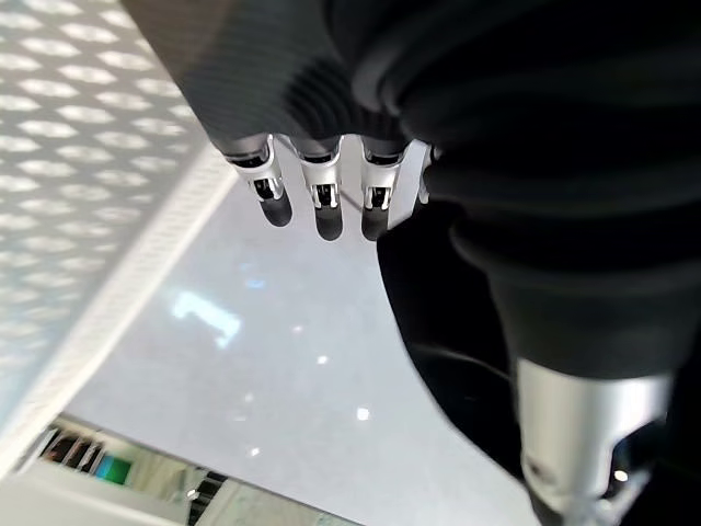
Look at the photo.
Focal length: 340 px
Does the gap between the lens and the spot at pixel [310, 119] exceed 18 centimetres? Write 1 for yes and 0 for no.
0

Does the gap between the lens and the spot at pixel [677, 198] exceed 3 centimetres? Write 1 for yes and 0 for no.
1

Does the gap between the lens and the spot at pixel [639, 365] exceed 3 centimetres? Write 1 for yes and 0 for no.
1

Does the gap between the lens and the spot at pixel [459, 431] exceed 20 centimetres? Write 1 for yes and 0 for no.
0

Does the gap between the lens and the spot at pixel [549, 364] exceed 3 centimetres? Write 1 for yes and 0 for no.
1

Does the gap between the lens and the spot at pixel [278, 39] exceed 4 centimetres? Write 1 for yes and 0 for no.
1

Does the spot at pixel [306, 63] fall at a range of less than 4 centimetres from the camera? Write 1 for yes and 0 for no.
0

How far off is the spot at pixel [306, 63] from the spot at pixel [549, 364]? Use cm.
Around 7.8 centimetres.

